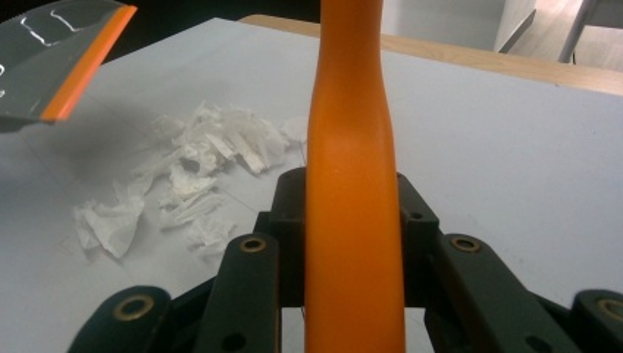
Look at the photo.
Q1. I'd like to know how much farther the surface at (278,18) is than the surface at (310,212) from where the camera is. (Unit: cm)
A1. ~59 cm.

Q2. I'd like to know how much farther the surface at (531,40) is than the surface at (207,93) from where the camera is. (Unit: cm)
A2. ~140 cm.

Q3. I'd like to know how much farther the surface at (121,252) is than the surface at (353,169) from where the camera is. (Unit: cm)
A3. ~16 cm.

